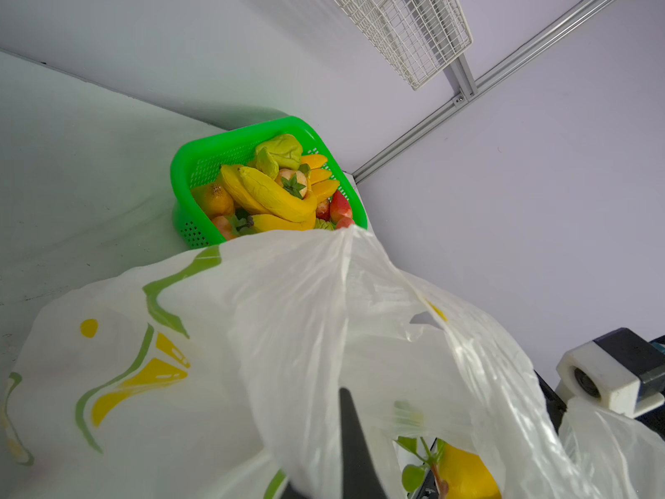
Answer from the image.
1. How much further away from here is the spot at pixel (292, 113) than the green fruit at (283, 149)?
11.0 cm
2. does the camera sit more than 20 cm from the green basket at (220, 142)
Yes
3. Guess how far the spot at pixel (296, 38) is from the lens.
45.2 cm
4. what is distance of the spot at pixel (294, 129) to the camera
55.0 cm
